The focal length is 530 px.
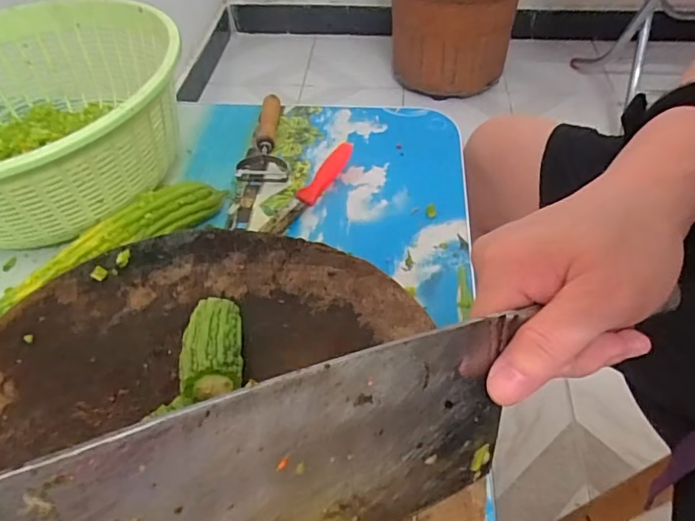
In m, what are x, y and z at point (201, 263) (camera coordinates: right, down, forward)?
(-0.111, 0.002, 0.405)

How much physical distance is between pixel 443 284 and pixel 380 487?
0.834ft

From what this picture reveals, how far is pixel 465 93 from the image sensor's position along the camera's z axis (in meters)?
1.38

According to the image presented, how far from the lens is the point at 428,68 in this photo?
1.32m

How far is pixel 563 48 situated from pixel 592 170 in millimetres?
1118

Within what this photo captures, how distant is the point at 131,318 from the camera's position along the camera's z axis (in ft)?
1.23

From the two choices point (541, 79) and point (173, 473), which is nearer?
point (173, 473)

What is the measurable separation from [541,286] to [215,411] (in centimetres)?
13.6

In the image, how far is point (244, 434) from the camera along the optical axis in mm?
172

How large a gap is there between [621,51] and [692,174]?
1.27 meters

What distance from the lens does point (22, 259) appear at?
1.565 feet

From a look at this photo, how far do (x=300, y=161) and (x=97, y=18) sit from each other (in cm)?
25.2

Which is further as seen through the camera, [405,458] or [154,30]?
[154,30]

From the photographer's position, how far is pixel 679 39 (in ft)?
4.55

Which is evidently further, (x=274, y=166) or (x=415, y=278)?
(x=274, y=166)

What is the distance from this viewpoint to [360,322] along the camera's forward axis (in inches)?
14.47

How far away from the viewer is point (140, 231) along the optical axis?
0.45 m

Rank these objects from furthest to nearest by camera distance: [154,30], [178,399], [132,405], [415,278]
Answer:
[154,30] → [415,278] → [132,405] → [178,399]

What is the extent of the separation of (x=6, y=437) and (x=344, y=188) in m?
0.34

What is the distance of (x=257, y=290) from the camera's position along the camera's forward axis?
0.39 meters

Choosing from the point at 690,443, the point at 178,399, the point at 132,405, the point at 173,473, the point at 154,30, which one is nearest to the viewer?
the point at 173,473

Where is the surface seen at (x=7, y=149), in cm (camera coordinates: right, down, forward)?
(-30.4, -9.9, 47.8)

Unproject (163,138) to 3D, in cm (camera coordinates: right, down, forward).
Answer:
(-16.6, -11.0, 48.2)
